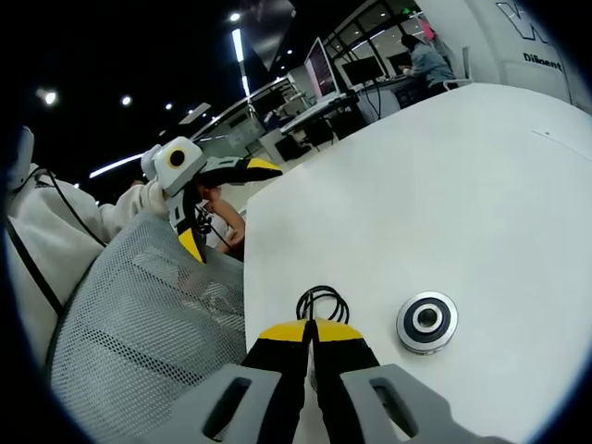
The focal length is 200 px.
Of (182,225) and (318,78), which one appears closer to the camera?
(182,225)

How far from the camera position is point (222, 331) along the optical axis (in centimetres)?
19.4

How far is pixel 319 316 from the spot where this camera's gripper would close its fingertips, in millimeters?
38

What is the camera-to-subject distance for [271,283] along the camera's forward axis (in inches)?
8.85

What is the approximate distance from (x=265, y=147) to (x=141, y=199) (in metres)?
3.658

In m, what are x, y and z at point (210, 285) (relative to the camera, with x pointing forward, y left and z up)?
(0.231, 0.125, -0.077)

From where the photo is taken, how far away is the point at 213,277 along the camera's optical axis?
0.802ft

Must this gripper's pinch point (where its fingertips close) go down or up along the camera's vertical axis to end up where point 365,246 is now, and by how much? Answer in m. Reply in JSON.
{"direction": "up", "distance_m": 0.042}

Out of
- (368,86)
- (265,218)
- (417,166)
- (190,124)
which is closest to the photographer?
(417,166)

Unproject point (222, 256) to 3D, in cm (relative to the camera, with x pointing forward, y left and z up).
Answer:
(28.9, 13.0, -4.7)

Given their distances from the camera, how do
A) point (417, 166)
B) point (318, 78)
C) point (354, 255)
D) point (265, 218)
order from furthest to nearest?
point (318, 78) → point (265, 218) → point (417, 166) → point (354, 255)

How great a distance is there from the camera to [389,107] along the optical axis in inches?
63.15

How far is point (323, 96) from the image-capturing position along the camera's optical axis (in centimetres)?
69.0

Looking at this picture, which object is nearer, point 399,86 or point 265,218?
point 265,218

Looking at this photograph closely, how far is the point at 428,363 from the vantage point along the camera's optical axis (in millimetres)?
83

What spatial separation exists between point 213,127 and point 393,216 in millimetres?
5571

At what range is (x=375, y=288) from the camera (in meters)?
0.152

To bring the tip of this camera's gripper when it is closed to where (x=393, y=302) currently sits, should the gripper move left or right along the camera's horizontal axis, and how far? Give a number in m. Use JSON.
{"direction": "right", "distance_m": 0.065}

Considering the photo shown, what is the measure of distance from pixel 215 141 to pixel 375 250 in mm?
5412

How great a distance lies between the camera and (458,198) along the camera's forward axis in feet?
0.537

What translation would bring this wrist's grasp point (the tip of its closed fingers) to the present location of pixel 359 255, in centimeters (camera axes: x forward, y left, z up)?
(6.3, -5.1, 3.3)

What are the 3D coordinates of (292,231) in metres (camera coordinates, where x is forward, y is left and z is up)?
(0.287, 0.017, -0.007)

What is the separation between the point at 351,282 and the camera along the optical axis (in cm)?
17.0

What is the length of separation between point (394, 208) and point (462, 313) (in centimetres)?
14.3

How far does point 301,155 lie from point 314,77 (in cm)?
293.2

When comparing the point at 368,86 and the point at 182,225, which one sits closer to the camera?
the point at 182,225

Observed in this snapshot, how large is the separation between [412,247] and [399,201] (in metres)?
0.076
